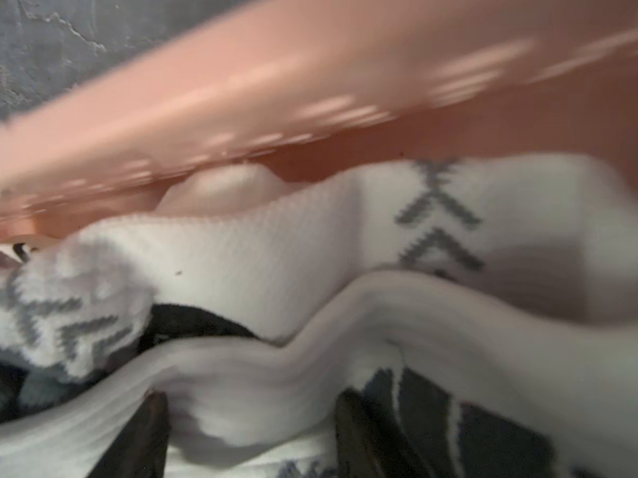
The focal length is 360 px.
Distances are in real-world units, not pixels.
distance the point at (186, 273) to the point at (110, 299): 1.9 centimeters
the point at (95, 299) distance from viewpoint: 7.0 centimeters
d(the point at (95, 299), the point at (13, 444)): 3.7 centimeters
sensor-to-point at (110, 299) distance: 7.2 centimeters
the point at (52, 58)–the point at (22, 350) distance: 12.4 centimeters
camera range to the point at (22, 350): 6.5 centimeters
the point at (370, 426) depth value: 8.4 centimeters
nearer item, the point at (13, 444) vs the point at (52, 58): The point at (13, 444)
